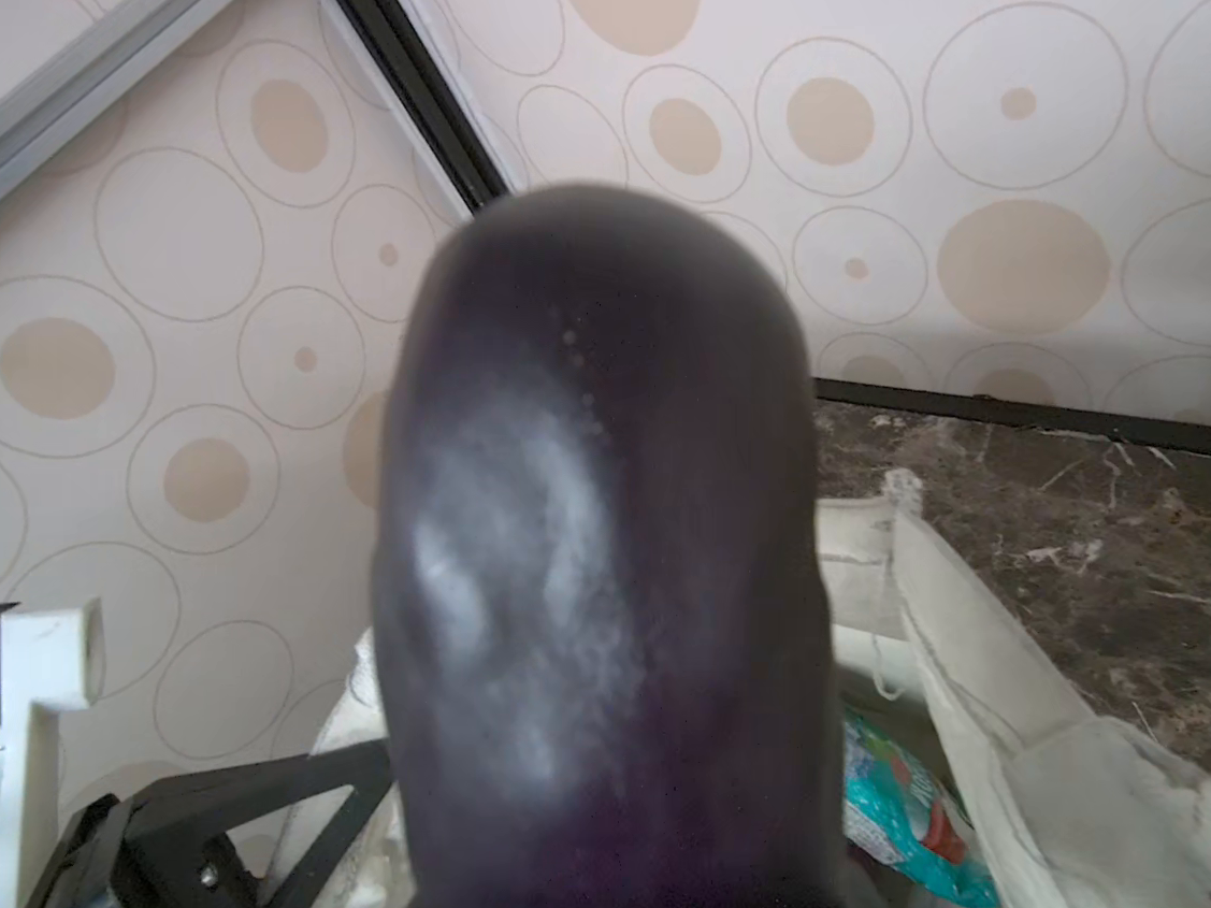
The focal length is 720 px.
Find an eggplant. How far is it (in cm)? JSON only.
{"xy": [601, 599], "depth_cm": 6.3}
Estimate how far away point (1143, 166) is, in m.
0.399
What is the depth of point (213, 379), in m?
0.520
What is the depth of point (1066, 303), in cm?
48.9
